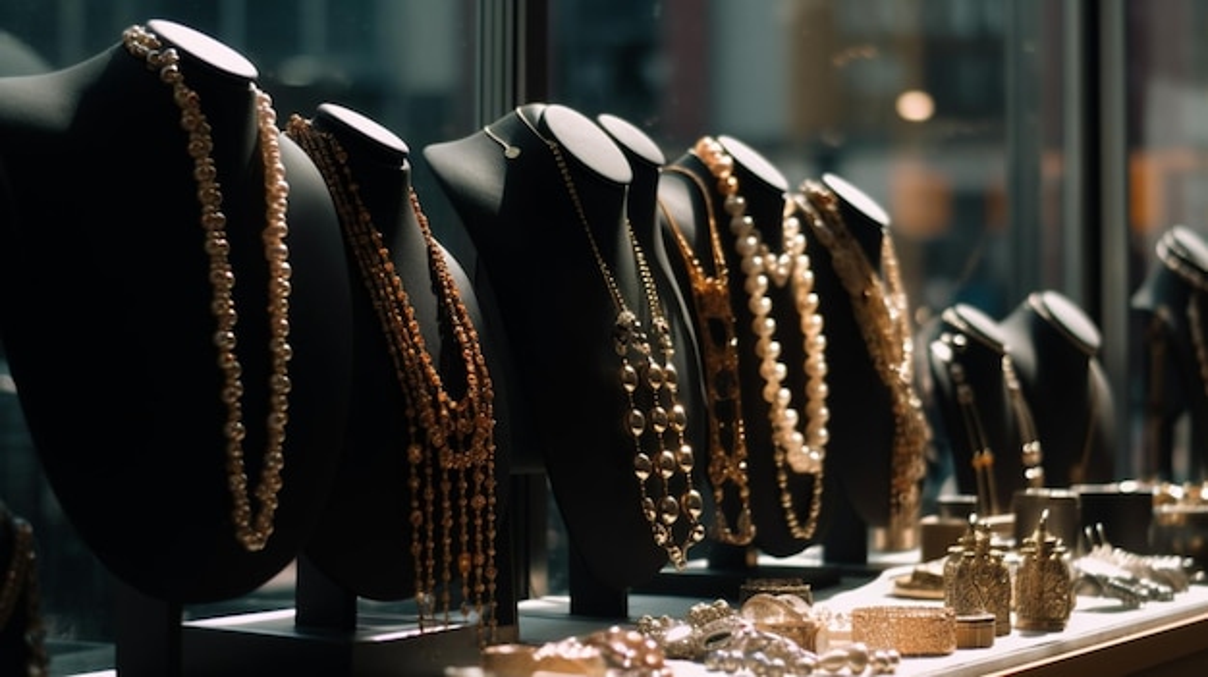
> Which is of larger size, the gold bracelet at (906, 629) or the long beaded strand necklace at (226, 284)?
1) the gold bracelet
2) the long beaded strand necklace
2)
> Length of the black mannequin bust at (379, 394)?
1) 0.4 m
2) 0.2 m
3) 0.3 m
3)
